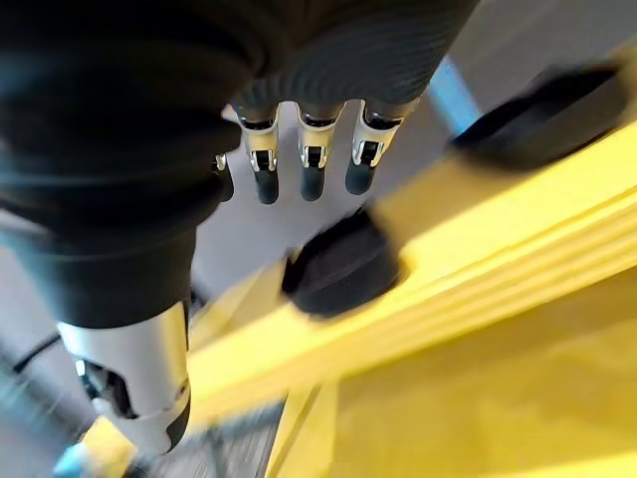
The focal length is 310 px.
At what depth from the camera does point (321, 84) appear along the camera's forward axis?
88 millimetres

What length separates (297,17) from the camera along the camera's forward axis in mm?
57

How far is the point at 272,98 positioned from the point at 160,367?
83 millimetres

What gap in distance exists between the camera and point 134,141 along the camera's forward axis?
0.046m

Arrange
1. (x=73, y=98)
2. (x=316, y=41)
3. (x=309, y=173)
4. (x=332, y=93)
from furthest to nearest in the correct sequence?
(x=309, y=173) > (x=332, y=93) > (x=316, y=41) > (x=73, y=98)

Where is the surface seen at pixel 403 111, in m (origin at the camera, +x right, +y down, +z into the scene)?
(0.036, -0.052, 0.115)

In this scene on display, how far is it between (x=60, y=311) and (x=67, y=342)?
11mm

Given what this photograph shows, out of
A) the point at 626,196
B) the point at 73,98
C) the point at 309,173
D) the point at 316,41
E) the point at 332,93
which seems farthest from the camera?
the point at 309,173

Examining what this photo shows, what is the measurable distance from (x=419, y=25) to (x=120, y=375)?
4.04 inches

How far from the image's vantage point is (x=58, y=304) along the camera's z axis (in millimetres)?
59

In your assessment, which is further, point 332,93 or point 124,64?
point 332,93

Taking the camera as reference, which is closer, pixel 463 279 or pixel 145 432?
pixel 145 432

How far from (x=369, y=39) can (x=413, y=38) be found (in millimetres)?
10

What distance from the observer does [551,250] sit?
0.460ft

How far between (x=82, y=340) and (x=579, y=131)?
236mm

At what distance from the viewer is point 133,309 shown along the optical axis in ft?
0.206

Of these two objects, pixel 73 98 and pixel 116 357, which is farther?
pixel 116 357

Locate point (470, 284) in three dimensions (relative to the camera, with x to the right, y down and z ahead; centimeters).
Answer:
(8.3, 1.5, 15.6)

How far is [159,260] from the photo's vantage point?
0.060 metres

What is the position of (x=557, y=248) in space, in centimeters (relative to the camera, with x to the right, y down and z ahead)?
(11.2, -0.2, 13.9)

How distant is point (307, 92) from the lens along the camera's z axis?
9.3cm

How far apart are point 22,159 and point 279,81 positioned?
6.3cm

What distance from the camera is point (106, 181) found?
0.157ft
